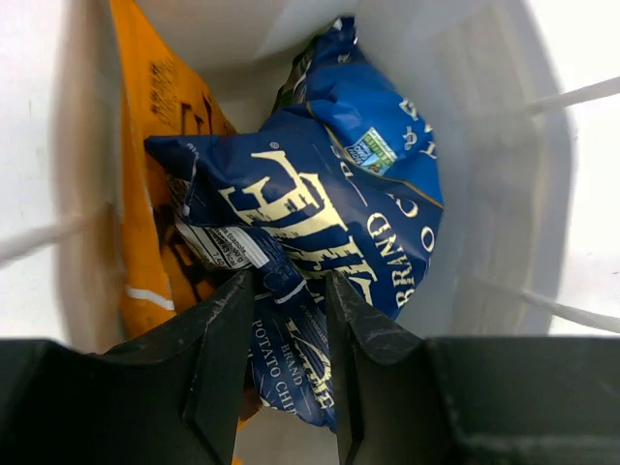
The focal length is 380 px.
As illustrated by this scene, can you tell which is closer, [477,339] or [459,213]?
[477,339]

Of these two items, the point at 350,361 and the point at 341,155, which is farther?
the point at 341,155

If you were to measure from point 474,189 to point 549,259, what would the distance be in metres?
0.043

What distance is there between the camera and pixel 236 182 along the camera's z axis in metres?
0.126

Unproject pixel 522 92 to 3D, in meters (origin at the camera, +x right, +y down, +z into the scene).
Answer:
(0.077, -0.050, 0.131)

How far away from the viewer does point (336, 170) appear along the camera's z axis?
140 mm

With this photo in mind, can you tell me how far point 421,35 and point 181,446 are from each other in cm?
15.7

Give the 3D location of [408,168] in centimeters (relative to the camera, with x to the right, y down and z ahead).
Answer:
(4.5, -2.9, 16.0)

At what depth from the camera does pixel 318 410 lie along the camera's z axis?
0.152 metres

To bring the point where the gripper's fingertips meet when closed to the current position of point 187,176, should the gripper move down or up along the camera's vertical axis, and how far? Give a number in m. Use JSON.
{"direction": "up", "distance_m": 0.037}

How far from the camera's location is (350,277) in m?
0.142

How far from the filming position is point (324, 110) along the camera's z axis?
0.147 metres

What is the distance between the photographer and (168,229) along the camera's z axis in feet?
0.442

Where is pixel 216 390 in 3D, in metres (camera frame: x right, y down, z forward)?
(-0.021, 0.038, 0.094)

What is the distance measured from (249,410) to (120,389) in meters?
0.125

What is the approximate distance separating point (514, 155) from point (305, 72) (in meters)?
0.093

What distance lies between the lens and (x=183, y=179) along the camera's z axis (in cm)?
13.0

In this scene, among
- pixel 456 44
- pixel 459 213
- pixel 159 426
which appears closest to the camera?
pixel 159 426

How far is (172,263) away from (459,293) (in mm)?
120

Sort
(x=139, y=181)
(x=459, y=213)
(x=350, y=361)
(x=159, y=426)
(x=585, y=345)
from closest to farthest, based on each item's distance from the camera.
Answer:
1. (x=585, y=345)
2. (x=159, y=426)
3. (x=350, y=361)
4. (x=139, y=181)
5. (x=459, y=213)

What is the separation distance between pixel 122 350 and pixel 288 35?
0.477 ft

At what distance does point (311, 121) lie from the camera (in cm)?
14.8

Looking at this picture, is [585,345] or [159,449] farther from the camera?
[159,449]

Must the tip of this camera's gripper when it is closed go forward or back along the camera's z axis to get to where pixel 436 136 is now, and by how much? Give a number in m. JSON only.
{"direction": "forward", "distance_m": 0.021}

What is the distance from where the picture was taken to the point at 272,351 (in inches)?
5.81

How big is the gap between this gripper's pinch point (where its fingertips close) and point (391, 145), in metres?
0.068

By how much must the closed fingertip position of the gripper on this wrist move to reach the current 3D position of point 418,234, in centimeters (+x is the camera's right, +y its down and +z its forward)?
(5.1, -1.7, 0.0)
